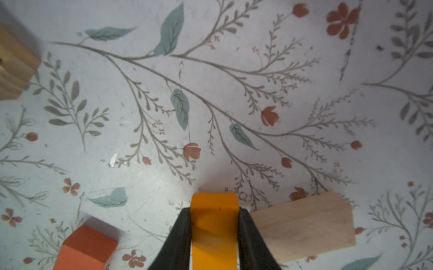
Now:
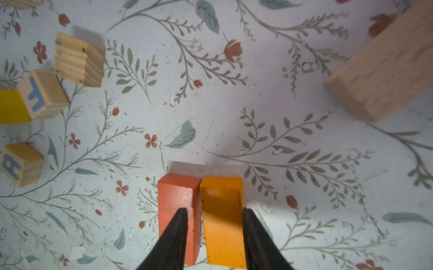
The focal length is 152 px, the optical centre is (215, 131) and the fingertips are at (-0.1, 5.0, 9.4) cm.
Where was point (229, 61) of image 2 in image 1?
[185, 158]
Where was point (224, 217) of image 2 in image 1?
out of view
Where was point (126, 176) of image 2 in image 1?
[23, 209]
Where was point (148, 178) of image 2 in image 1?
[54, 220]
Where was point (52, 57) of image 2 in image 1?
out of view
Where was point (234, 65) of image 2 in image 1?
[188, 164]
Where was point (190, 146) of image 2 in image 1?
[117, 210]
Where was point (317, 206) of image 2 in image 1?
out of view
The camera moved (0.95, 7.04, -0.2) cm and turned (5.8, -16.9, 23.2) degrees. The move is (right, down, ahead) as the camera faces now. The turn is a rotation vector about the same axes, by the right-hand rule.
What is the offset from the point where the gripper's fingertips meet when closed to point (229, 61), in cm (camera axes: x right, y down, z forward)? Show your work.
Match in image 1: (185, 158)
Lens distortion: small
Without the rotation = (185, 158) rotated by (-5.8, 16.9, -23.2) degrees = (245, 175)
Disparity in y = 175 − 61 = 114 px
Pixels from centre = 175 − 131 = 44 px
Depth = (focal length × move down − pixels from centre × move ahead) / disparity = (152 × 7.04 − 44 × (-0.2)) / 114 = (1070.08 − (-8.8)) / 114 = 1078.88 / 114 = 9.5 cm
Right of the camera ≈ 0.9 cm
Down from the camera ≈ -4.1 cm
From the fingertips = (right, down, depth) − fingertips = (0.9, -4.1, 9.5) − (-0.1, 5.0, 9.4) = (1.0, -9.1, 0.1) cm
If I closed now, would that point be between the fingertips? no
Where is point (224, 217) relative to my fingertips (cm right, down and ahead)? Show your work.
Match in image 1: out of view, so can't triangulate
Estimated depth ≈ 10.0 cm
Right of the camera ≈ 0.7 cm
Down from the camera ≈ 5.4 cm
From the fingertips = (right, down, depth) − fingertips = (0.7, 5.4, 10.0) − (-0.1, 5.0, 9.4) = (0.8, 0.4, 0.6) cm
If I closed now, would that point be between the fingertips? yes
